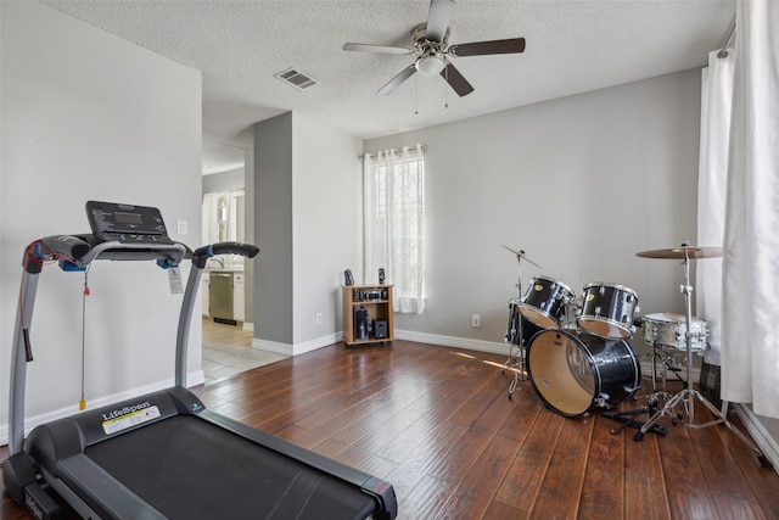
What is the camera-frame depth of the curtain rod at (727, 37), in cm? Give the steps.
Edge pixels: (734, 15), (719, 58)
Real size parallel to the image plane: about 32.6 cm
Size in the image = sqrt((734 - 719)^2 + (58 - 15)^2) = 46 px
Focal length: about 360 px
Depth = focal length * real size / size in the image = 360 * 32.6 / 46 = 255.1 cm
